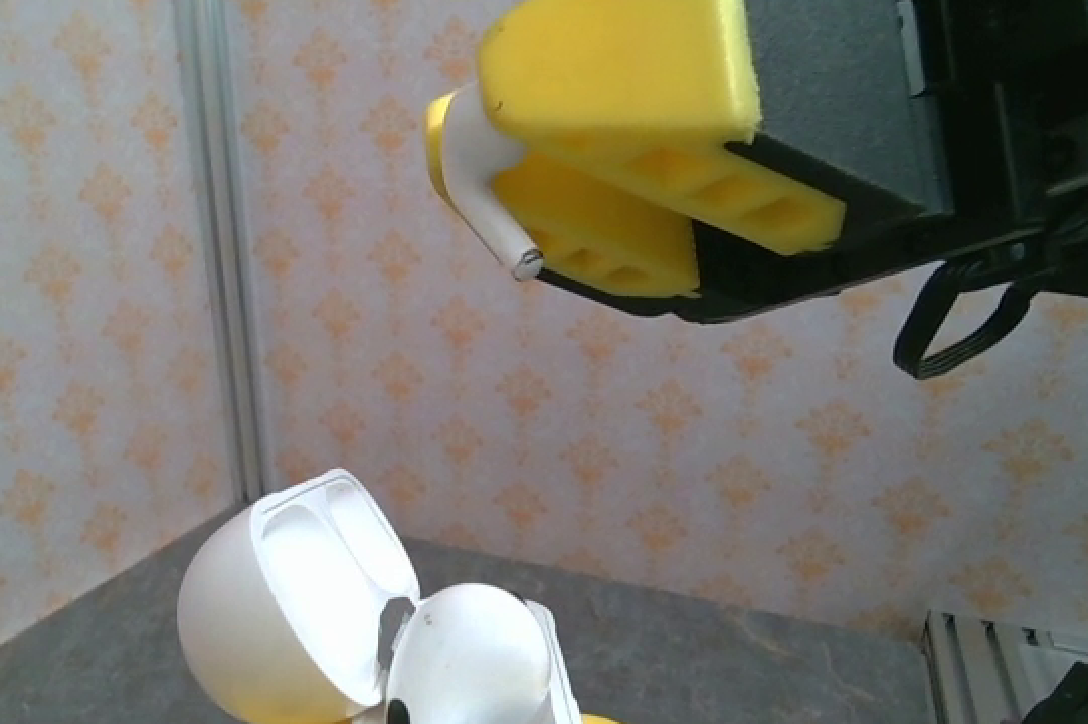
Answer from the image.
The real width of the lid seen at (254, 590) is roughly 2.0cm.
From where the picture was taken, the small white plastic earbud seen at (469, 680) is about 6.9cm away.
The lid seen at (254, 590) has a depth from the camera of 6.5cm.
